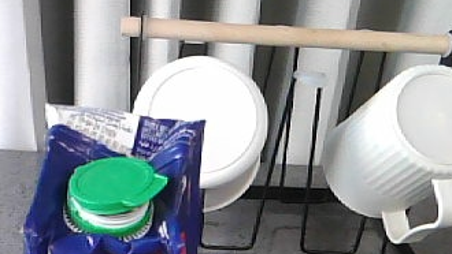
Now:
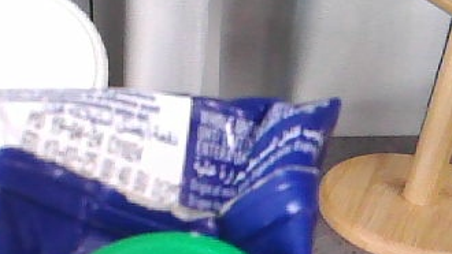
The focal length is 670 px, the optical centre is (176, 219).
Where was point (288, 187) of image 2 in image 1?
moved
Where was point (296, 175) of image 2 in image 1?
moved
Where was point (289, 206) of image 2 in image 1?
moved
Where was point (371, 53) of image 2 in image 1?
out of view
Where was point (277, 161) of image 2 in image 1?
moved
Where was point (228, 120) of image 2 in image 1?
moved
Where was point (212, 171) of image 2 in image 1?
moved
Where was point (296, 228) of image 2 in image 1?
moved
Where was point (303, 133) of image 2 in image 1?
moved
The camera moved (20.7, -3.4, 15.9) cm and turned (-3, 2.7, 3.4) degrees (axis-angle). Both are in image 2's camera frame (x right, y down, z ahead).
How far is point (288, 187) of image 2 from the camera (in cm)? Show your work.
Same point in image 1: it moved, so can't triangulate
Depth ≈ 8.6 cm
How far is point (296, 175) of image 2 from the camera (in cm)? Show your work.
Same point in image 1: it moved, so can't triangulate
Depth ≈ 8.7 cm
